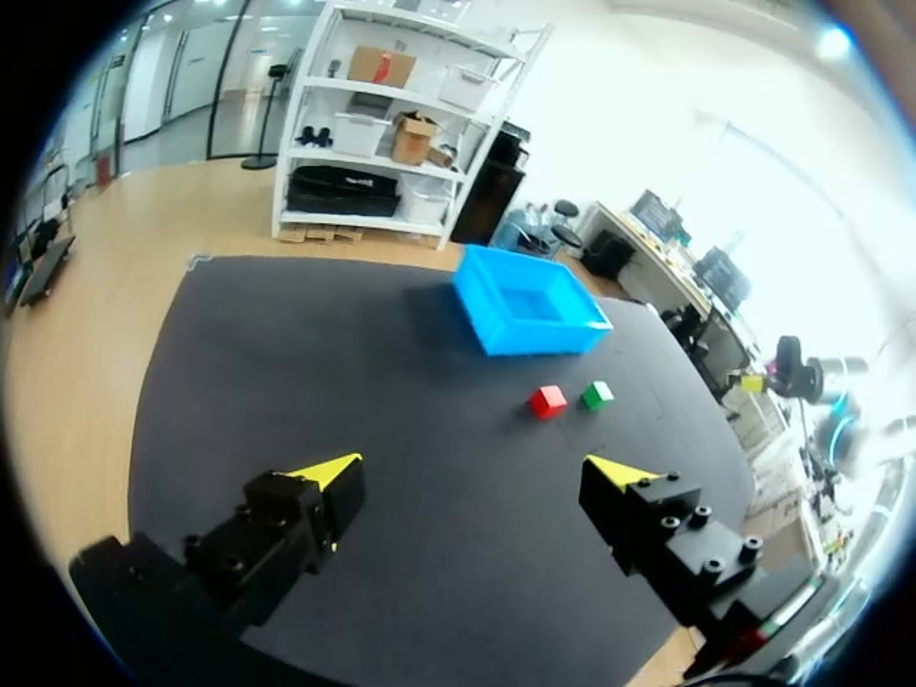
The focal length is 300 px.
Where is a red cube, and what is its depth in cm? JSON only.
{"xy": [547, 402], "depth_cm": 35.4}
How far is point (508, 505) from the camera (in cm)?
27.1
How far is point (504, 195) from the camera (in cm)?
192.8
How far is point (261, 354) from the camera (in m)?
0.259
